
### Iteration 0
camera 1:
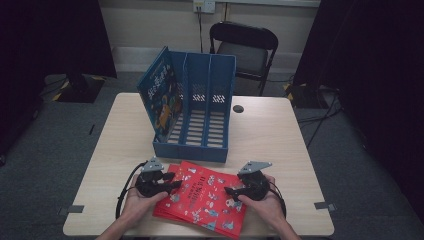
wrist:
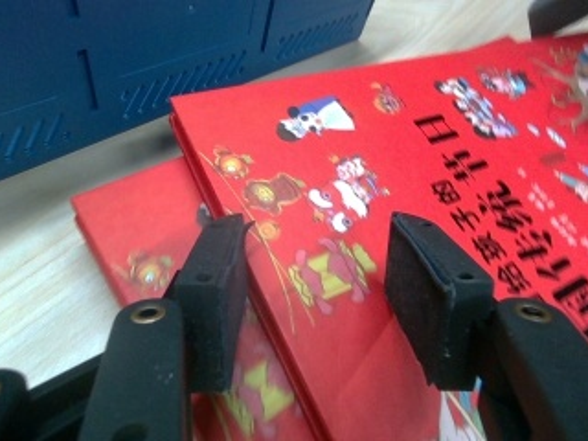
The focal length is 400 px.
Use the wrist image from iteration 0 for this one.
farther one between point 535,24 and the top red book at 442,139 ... point 535,24
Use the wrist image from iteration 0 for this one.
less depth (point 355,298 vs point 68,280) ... point 355,298

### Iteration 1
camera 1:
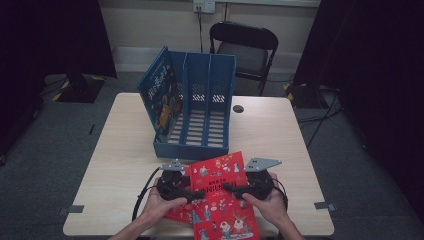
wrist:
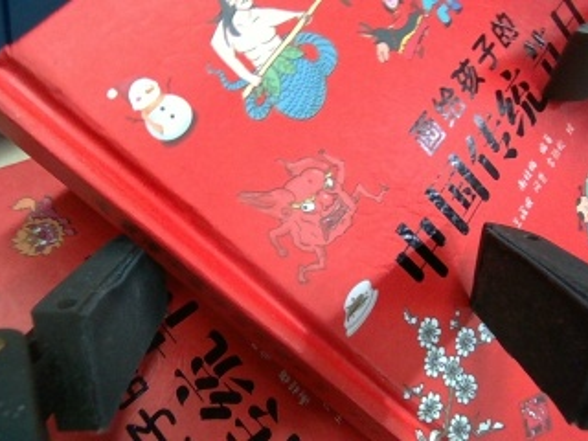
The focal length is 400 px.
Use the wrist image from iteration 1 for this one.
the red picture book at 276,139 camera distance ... 8.4 centimetres
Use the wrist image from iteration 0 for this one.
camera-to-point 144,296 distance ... 9.0 centimetres
